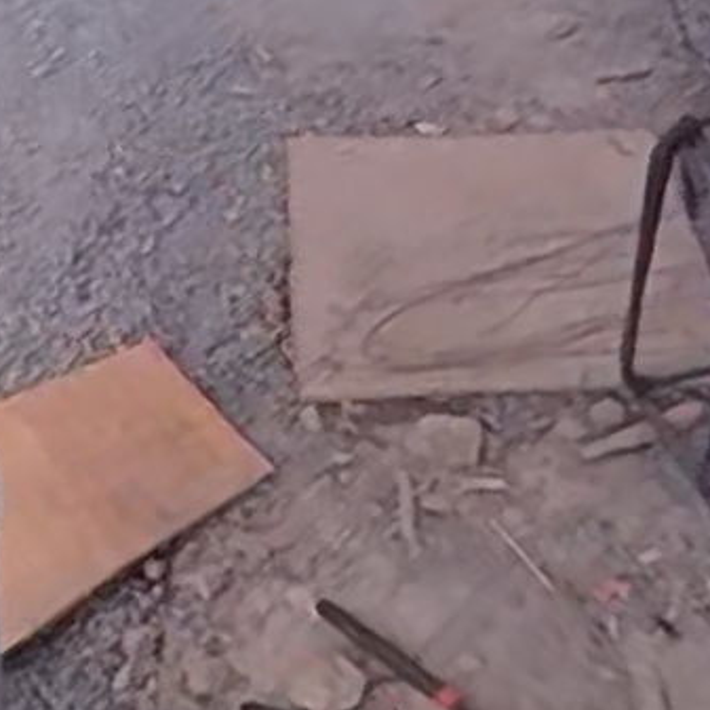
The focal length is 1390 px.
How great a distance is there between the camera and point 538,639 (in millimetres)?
1054

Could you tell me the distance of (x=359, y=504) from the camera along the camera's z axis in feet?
3.732

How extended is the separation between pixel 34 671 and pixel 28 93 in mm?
778

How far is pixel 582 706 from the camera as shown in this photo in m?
1.014

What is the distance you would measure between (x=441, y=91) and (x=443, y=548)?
647 mm

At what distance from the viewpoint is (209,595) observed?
1.065 metres

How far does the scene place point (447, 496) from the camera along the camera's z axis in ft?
3.723

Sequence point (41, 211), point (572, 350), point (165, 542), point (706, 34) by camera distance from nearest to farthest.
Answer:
point (165, 542)
point (572, 350)
point (41, 211)
point (706, 34)

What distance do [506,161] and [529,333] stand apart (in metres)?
0.264

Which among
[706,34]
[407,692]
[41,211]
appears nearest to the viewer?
[407,692]

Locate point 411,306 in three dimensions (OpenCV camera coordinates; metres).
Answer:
(0.053, -0.045, 1.295)

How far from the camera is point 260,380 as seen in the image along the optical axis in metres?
1.230

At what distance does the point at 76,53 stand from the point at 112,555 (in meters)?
0.773

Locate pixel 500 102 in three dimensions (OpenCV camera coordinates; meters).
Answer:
(0.164, -0.285, 1.564)

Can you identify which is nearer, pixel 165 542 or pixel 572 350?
pixel 165 542

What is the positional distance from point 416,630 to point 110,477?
0.923ft

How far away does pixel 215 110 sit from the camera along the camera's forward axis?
1570mm

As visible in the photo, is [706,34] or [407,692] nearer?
[407,692]

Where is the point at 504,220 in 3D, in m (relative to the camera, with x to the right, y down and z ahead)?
(0.146, -0.132, 1.366)

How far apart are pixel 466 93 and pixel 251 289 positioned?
40.7 centimetres

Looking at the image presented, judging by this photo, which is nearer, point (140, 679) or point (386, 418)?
point (140, 679)

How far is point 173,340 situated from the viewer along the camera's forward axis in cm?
127.7

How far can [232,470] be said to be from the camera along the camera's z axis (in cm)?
114.5
